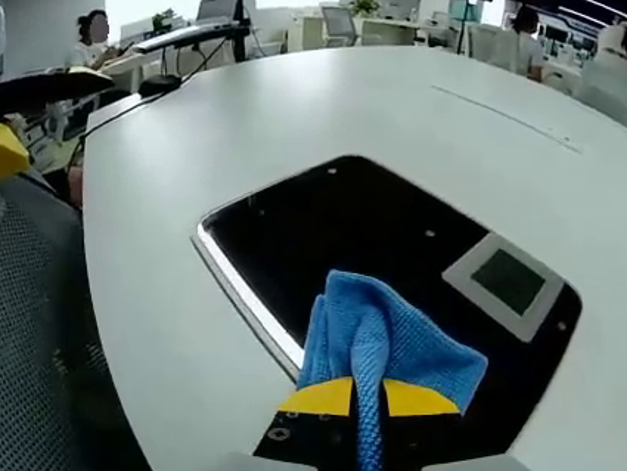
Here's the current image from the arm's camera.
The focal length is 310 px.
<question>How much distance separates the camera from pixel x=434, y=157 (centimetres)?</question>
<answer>Estimated at 28.3 centimetres.</answer>
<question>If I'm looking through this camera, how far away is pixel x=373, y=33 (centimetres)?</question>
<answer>It's roughly 342.9 centimetres from the lens.</answer>
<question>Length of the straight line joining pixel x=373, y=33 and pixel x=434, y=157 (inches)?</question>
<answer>Straight line: 163.1 inches.</answer>
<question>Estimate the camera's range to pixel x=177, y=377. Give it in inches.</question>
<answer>Close to 5.2 inches.</answer>
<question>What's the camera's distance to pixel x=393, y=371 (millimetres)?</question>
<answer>The depth is 110 millimetres.</answer>
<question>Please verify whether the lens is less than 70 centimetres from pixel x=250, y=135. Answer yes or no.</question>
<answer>yes</answer>
